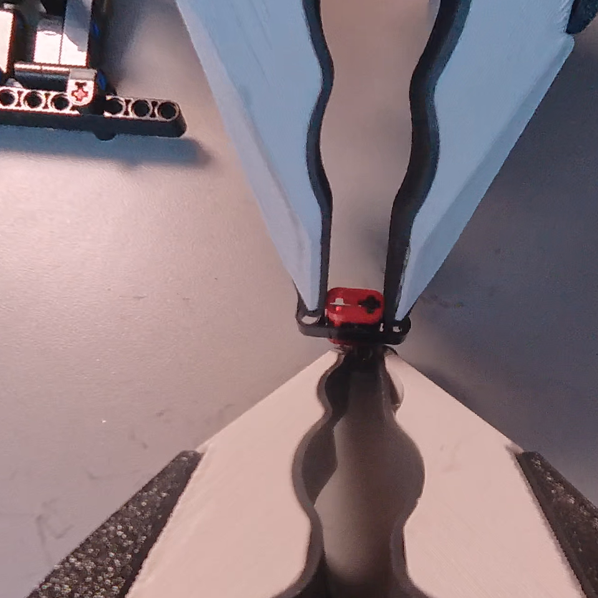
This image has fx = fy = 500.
Looking at point column 411, row 215 and point column 45, row 207, the camera sits closer to point column 411, row 215.
Seen from the camera, of point column 481, row 442 and point column 13, row 243 the further one is point column 13, row 243.
In the depth comparison of point column 219, row 497 and point column 378, row 192, the closer one is point column 219, row 497.
Relative to the camera, point column 383, row 73 sits at a depth of 19.7cm.
Between point column 219, row 497 and point column 45, row 207, the distance is 13.2cm.
Between point column 378, row 192 and point column 411, row 215, the distance is 7.2cm.
